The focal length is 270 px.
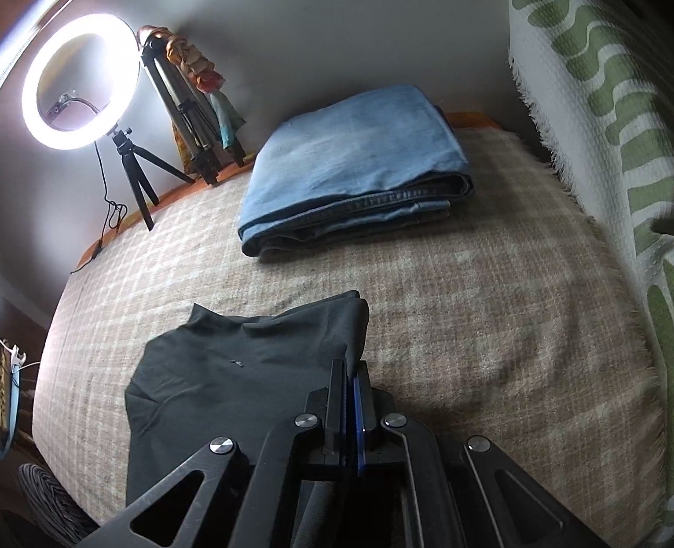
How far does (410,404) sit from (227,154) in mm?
469

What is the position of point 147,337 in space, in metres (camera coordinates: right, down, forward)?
(-0.231, 0.071, 0.267)

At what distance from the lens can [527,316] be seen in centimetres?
17.0

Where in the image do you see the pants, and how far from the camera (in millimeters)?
[236, 382], 190 millimeters

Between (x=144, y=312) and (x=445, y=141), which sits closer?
(x=445, y=141)

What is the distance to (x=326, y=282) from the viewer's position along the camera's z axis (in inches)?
9.33

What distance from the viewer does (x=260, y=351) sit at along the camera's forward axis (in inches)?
7.96

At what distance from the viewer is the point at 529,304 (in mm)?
175

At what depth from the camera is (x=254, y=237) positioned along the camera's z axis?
25.5 centimetres

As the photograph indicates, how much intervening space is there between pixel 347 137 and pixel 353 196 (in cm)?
11.9

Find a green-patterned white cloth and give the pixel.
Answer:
[605,123]

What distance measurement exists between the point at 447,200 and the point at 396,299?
10.0 cm

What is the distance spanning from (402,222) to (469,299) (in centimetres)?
9.3

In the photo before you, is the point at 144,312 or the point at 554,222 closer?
the point at 554,222

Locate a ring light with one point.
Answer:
[77,79]

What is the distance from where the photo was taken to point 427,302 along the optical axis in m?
0.20

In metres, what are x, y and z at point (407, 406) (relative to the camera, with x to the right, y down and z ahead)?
(0.046, 0.086, 0.159)

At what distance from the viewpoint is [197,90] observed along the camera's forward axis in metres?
0.32

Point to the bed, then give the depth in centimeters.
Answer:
(495, 307), 18.2 centimeters

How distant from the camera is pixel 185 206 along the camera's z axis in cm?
42.5

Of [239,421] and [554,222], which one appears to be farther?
[554,222]
